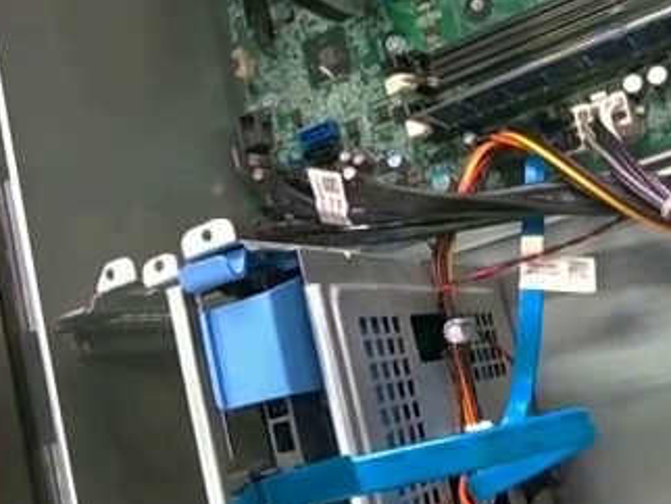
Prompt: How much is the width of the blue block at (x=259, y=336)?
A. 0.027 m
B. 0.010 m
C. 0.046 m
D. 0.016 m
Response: A

